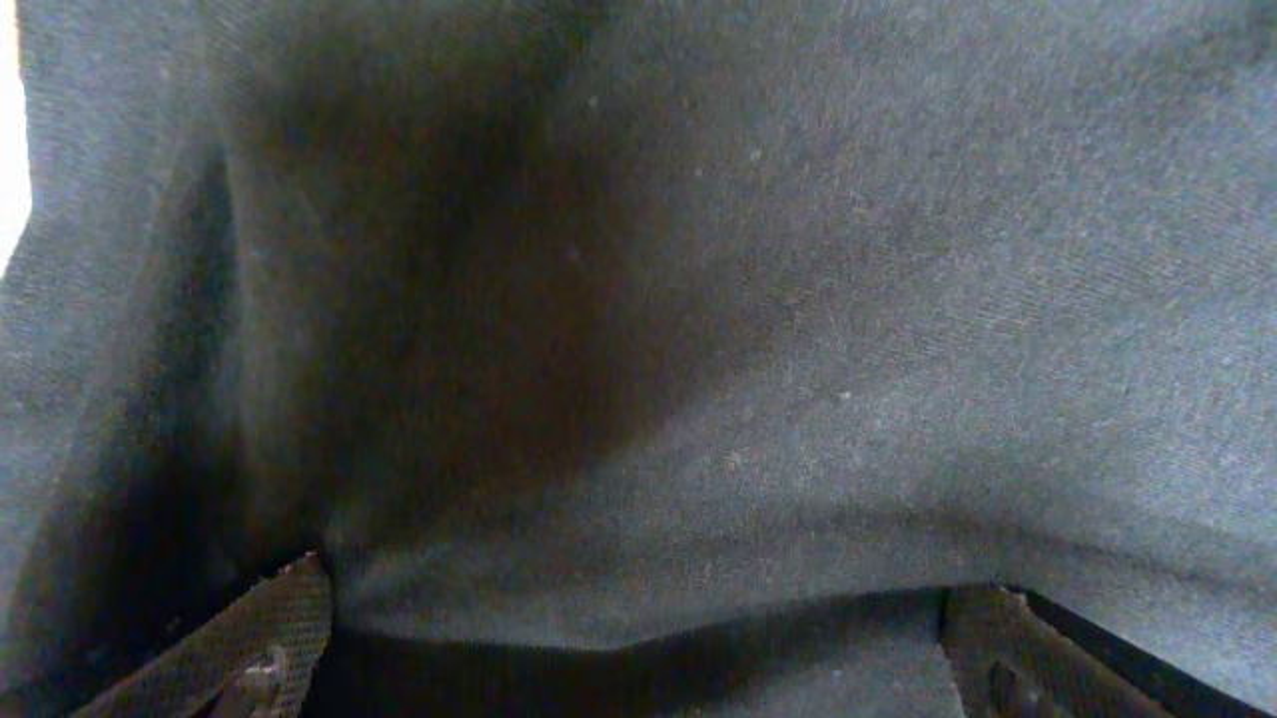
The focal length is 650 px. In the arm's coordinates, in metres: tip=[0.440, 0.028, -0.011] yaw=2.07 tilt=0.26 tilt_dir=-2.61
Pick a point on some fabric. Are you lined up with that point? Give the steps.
Fabric: at (671, 318)
Going straight down, the gripper lands at: (634, 590)
Gap right in the image ≈ 0.005 m
Gap up in the image ≈ 0.041 m
Image right, in the arm's axes = (cos(yaw), sin(yaw)) = (cos(2.07), sin(2.07)) = (-0.479, 0.878)
Image up, in the arm's axes = (-sin(yaw), cos(yaw)) = (-0.878, -0.479)
Move = gap right × image right + gap up × image up = 0.005 × (-0.479, 0.878) + 0.041 × (-0.878, -0.479) = (-0.038, -0.015) m
New position = tip + move = (0.440, 0.028) + (-0.038, -0.015) = (0.402, 0.013) m
Length of the move = √((-0.038)² + (-0.015)²) = 0.041 m
Lined up (within 0.02 m)? 0.041 ≥ 0.02, so no
